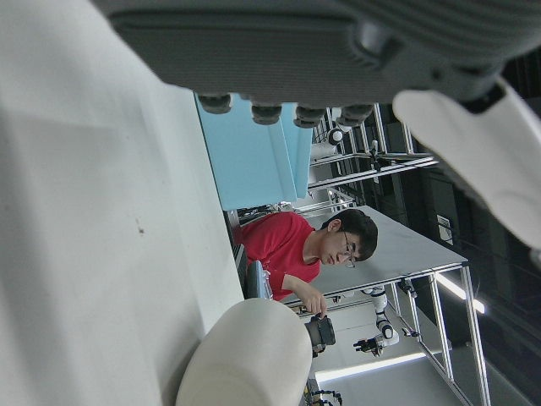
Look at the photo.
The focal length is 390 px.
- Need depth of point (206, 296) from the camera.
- about 33.6 centimetres
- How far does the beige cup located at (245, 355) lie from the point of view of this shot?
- about 21.2 centimetres
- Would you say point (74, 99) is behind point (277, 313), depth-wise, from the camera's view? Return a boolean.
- false
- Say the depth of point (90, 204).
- about 16.9 centimetres
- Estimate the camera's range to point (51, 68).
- about 16.1 centimetres
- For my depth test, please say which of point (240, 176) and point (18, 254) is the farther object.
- point (240, 176)
